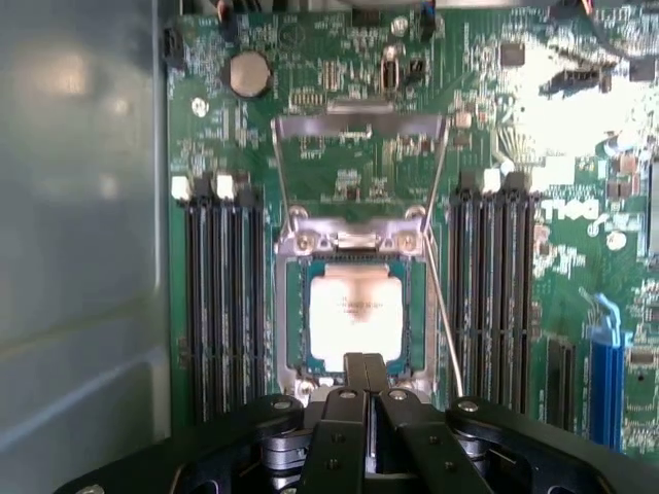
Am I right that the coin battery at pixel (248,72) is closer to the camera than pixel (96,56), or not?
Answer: no
